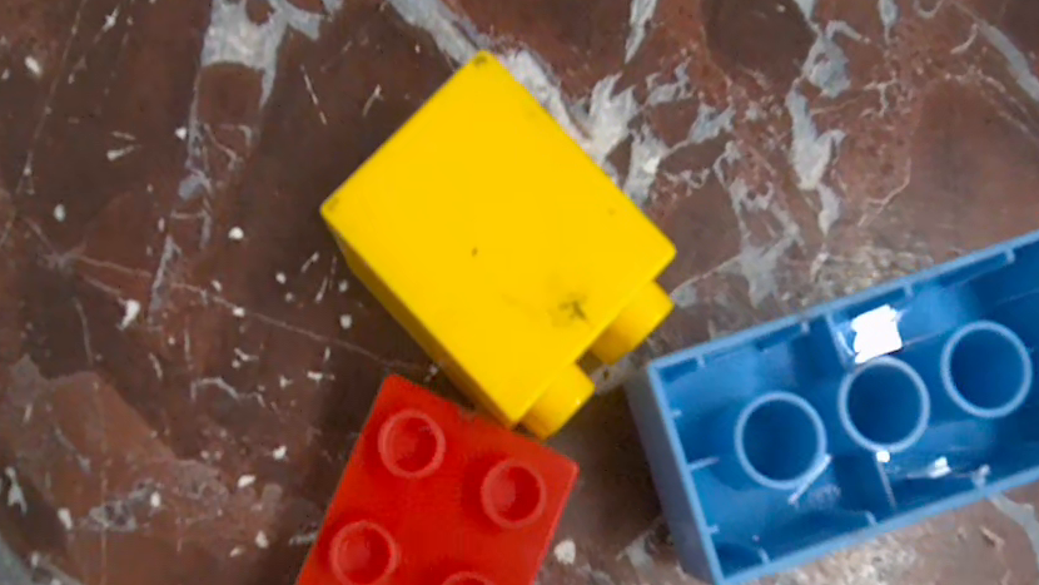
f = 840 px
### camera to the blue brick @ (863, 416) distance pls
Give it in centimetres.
Somewhere near 13 cm.

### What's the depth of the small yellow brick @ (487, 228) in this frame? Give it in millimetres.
115 mm from the camera.

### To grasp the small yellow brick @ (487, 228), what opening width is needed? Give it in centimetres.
My estimate is 4 cm.

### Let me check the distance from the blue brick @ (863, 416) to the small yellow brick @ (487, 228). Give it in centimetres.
roughly 6 cm

